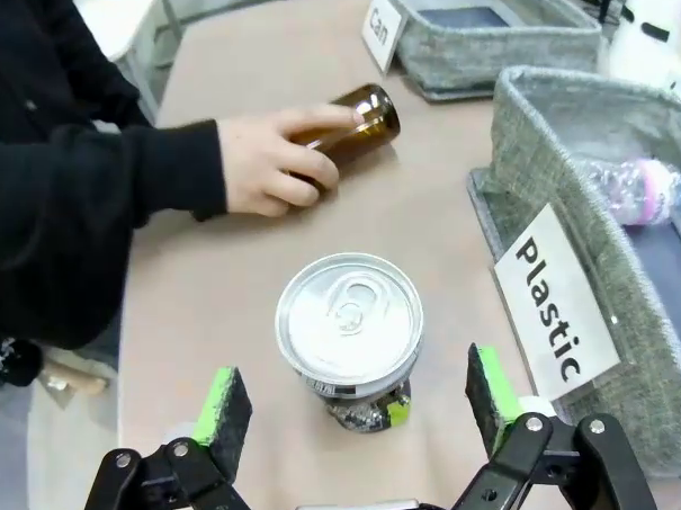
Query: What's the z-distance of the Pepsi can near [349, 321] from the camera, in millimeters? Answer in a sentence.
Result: In camera coordinates, the Pepsi can near [349, 321] has a depth of 145 mm.
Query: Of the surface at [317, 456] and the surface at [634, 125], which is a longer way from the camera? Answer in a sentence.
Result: From the camera's viewpoint, the farther of the surface at [317, 456] and the surface at [634, 125] is the surface at [634, 125].
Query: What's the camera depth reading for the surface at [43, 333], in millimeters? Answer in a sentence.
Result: The estimated depth of the surface at [43, 333] from the camera is 396 mm.
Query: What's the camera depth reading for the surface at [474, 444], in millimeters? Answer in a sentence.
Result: The surface at [474, 444] is at a depth of 225 mm.
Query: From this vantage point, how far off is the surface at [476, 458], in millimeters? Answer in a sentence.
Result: The distance from the camera to the surface at [476, 458] is 219 mm.
